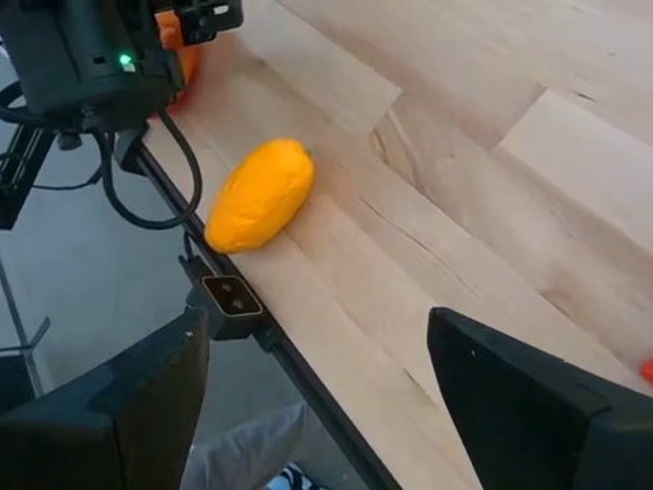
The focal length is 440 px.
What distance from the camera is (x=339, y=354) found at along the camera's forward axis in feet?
1.06

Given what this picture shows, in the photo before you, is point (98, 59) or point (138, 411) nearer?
point (138, 411)

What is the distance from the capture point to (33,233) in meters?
2.30

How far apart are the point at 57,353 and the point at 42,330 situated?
19.8 centimetres

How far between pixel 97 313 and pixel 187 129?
1758 millimetres

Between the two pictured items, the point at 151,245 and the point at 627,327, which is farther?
the point at 151,245

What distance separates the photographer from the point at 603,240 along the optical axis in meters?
0.25

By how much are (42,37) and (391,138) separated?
0.22 metres

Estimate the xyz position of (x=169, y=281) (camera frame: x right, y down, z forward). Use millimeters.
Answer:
(-613, 141, 1663)

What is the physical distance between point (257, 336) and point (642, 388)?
24.9 cm

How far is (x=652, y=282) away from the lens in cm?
23.9

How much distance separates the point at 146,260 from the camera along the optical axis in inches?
69.02

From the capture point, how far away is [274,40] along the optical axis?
0.39 metres

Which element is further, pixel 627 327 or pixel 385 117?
pixel 385 117

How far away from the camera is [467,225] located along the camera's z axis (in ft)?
0.94

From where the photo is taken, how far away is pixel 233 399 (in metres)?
1.40

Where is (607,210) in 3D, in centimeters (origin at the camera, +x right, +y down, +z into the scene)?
(15.0, -1.9, 25.1)
